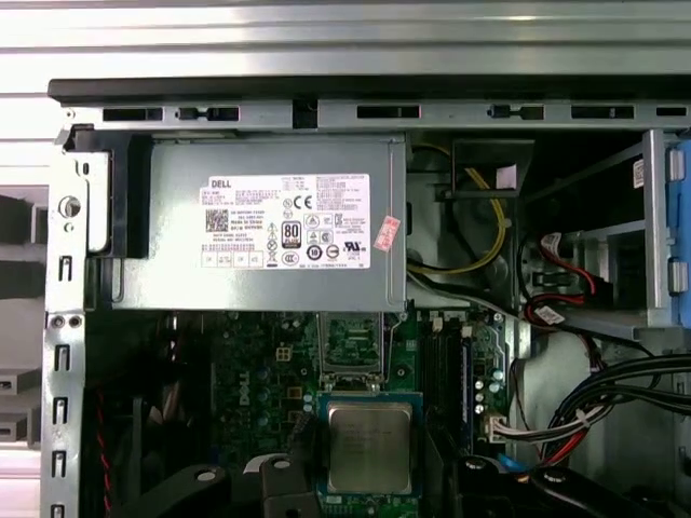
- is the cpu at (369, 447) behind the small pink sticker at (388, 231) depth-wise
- No.
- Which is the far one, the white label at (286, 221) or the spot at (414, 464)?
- The white label at (286, 221).
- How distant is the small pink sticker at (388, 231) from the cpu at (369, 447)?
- 9.0 centimetres.
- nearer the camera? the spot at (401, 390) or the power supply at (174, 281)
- The power supply at (174, 281).
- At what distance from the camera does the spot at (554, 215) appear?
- 28.8 centimetres.
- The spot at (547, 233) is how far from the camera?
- 28.4 centimetres.
